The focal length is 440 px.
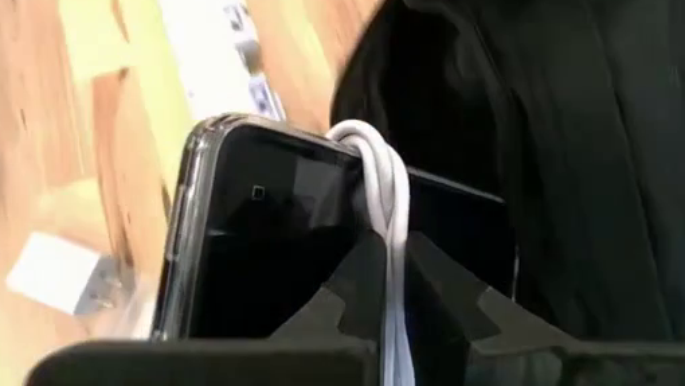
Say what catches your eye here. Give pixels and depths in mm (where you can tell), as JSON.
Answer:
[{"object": "black phone", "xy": [317, 246], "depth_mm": 110}, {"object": "white cable", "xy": [392, 275]}]

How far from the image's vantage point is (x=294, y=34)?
0.313m

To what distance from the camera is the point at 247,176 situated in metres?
0.099

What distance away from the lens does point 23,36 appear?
0.318 metres

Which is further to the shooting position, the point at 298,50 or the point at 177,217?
the point at 298,50

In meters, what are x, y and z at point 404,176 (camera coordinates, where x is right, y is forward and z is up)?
(0.015, 0.106, 0.004)

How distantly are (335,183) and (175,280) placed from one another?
0.044 m

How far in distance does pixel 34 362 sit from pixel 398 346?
0.276m

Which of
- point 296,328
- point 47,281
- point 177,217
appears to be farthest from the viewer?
point 47,281

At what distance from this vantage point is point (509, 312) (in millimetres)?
66

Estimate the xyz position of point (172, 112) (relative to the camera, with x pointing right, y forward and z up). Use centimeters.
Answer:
(-11.8, 30.3, 5.6)

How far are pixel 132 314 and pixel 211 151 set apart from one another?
0.226 metres

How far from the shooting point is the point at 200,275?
93 millimetres

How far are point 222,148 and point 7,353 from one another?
277 millimetres

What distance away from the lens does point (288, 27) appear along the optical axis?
0.314 m

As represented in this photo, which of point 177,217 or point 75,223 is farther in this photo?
point 75,223

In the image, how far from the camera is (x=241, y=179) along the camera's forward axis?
9.8cm

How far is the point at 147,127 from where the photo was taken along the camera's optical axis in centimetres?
30.2
